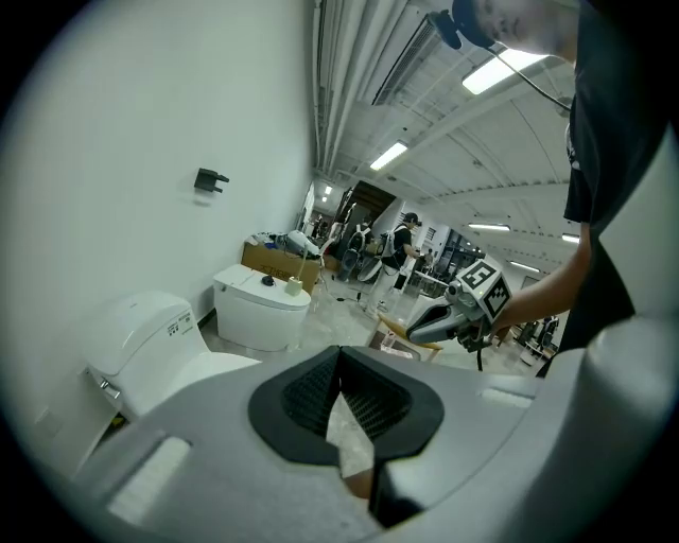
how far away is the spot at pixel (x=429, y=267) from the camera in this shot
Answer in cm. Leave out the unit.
441.1
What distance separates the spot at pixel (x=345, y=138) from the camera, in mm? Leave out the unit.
2740
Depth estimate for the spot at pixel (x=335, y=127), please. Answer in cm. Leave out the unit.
209.0
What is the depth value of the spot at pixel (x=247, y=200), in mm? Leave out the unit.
1284
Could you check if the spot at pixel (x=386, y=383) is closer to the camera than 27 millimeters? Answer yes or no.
No.
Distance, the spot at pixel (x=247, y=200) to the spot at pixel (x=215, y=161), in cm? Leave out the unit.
62.5
